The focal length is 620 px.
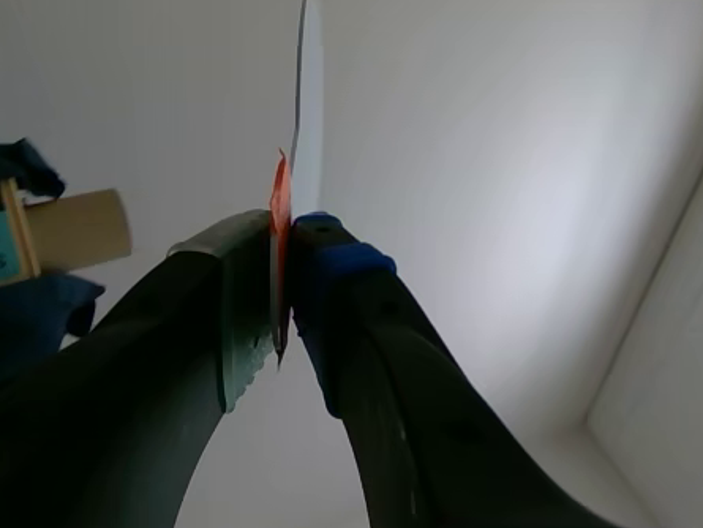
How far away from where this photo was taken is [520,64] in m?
1.267

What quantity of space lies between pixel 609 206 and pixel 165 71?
49.41 inches

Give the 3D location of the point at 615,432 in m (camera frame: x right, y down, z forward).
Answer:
(1.059, 0.674, 2.531)

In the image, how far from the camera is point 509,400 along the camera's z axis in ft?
7.592

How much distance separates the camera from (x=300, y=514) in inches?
92.41

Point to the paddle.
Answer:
(307, 113)

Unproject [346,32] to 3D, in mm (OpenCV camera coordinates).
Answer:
(-8, -417, 1087)

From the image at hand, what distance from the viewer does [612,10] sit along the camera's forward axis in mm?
1257

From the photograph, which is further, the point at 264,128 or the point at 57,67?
the point at 264,128

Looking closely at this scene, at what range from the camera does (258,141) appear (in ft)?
3.866

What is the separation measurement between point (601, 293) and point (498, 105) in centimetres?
95.5

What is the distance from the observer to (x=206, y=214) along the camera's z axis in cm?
125.3

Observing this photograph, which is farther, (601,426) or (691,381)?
(601,426)

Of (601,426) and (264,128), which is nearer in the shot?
(264,128)

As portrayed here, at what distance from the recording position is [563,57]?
4.253 feet

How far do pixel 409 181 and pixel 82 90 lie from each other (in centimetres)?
70.1

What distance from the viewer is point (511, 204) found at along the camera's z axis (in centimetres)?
155.9

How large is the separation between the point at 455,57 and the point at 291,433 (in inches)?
49.78
